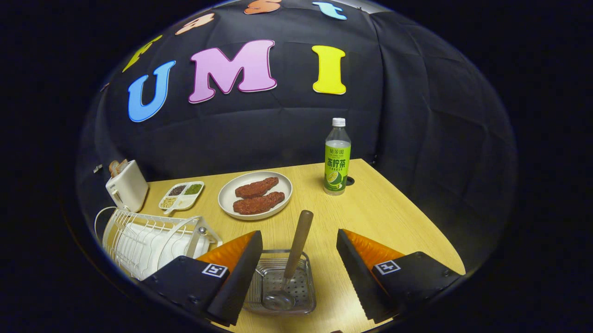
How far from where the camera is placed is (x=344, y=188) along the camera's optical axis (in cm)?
33.8

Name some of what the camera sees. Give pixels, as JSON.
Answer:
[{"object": "spoon", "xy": [291, 263]}, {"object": "basket", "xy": [282, 289]}, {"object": "dish rack", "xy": [152, 238]}]

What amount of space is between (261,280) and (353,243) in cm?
15.5

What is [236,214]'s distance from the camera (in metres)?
0.30

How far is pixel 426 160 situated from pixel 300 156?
55.6 centimetres

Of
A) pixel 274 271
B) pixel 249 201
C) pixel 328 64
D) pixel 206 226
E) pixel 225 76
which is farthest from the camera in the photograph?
pixel 328 64

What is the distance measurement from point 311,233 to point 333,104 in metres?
0.54

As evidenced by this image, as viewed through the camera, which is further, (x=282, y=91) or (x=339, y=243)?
(x=282, y=91)

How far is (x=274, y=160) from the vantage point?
0.60m

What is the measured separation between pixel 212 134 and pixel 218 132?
0.03 metres

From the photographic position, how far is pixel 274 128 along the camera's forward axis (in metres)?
0.54

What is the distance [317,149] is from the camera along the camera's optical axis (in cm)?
62.1

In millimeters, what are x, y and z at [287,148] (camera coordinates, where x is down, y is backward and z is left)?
(-108, -588, 52)

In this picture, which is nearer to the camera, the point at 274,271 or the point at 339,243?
the point at 339,243

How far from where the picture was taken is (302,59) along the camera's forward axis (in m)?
0.42

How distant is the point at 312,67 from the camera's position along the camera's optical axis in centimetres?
45.1

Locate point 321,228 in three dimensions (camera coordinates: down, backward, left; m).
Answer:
(0.117, -0.258, -0.038)

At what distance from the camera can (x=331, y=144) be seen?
29.1cm
